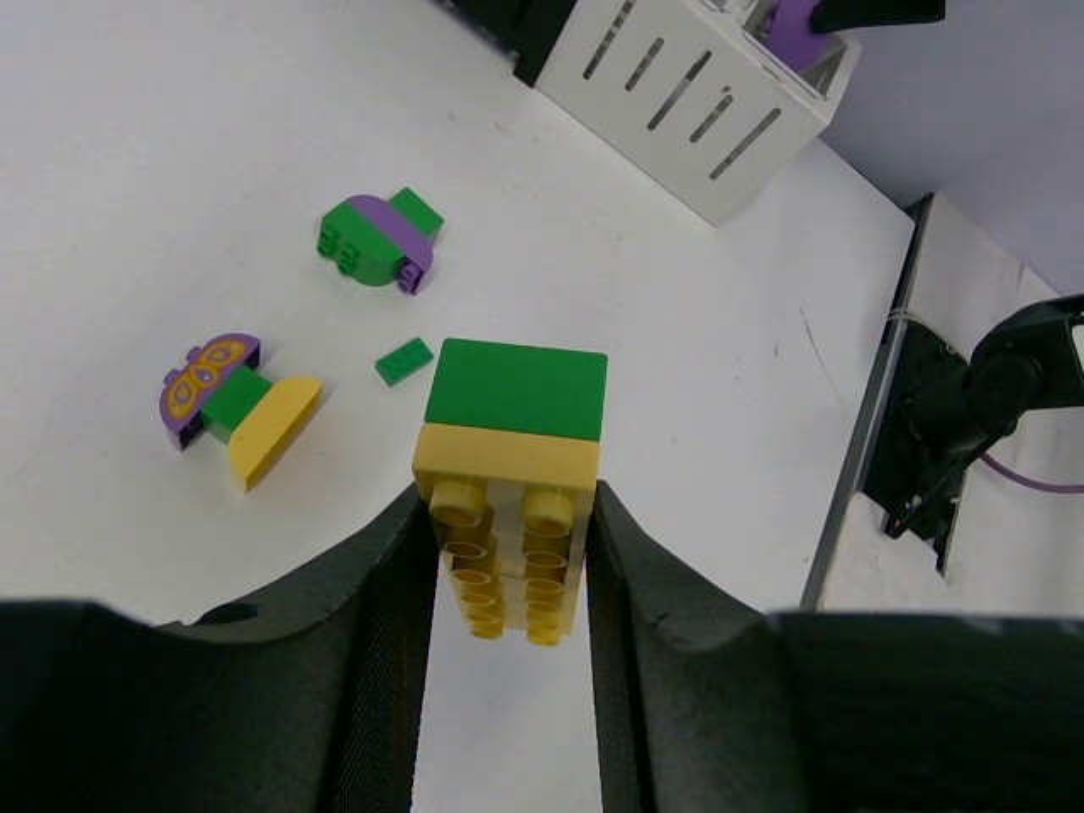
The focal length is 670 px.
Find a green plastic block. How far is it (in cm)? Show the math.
Position in the image: (514, 388)
Edge pixels: (434, 379), (603, 397)
Span in the image = √((603 - 434)² + (397 - 379)²) = 170 px
Actual span ≈ 3.1 cm
Depth = focal length · actual span / span in the image = 670 · 3.1 / 170 = 12.2 cm
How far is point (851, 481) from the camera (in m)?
0.520
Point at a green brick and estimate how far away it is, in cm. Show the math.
Position in the image: (412, 356)
Edge pixels: (382, 375), (425, 346)
Span in the image = √((425 - 382)² + (375 - 346)²) = 52 px
Actual span ≈ 3.3 cm
Depth = focal length · actual span / span in the image = 670 · 3.3 / 52 = 42.5 cm
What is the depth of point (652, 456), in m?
0.454
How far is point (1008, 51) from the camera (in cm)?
57.2
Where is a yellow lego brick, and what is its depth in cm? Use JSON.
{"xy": [510, 495], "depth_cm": 11.6}
